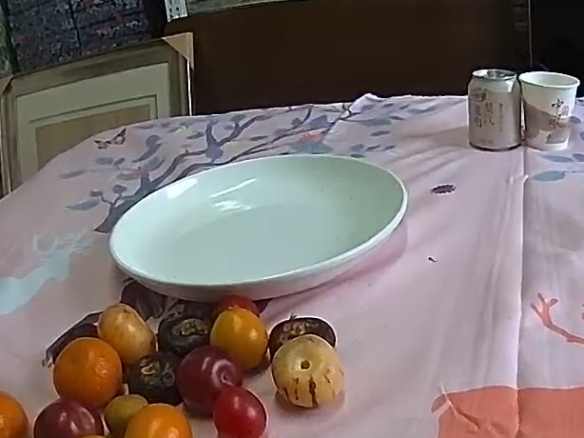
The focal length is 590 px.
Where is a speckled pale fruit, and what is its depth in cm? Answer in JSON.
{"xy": [304, 371], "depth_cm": 31.6}
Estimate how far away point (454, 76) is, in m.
1.355
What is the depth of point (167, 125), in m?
0.872
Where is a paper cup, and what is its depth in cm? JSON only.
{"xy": [548, 96], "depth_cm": 61.3}
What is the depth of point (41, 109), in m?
1.446
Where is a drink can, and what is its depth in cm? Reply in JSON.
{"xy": [495, 88], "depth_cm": 63.0}
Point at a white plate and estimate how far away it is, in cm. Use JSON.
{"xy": [279, 226], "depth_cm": 52.3}
